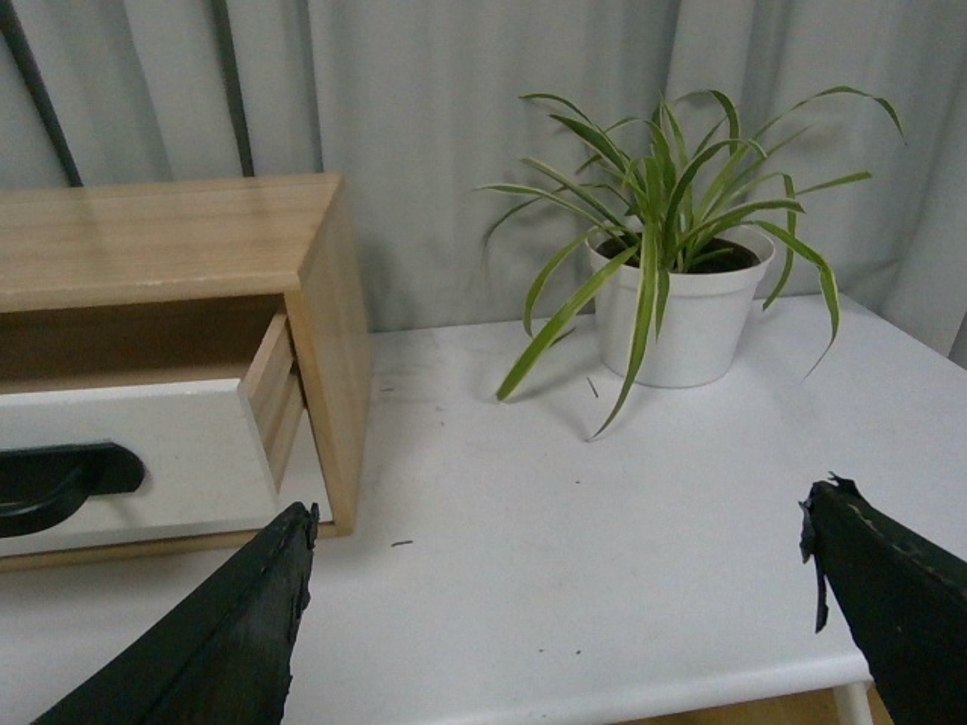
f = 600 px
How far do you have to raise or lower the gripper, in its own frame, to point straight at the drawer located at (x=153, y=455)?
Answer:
It's 10.3 cm down.
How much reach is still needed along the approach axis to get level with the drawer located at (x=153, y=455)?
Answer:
14.3 cm from the fingertips.
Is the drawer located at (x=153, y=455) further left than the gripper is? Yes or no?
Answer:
yes
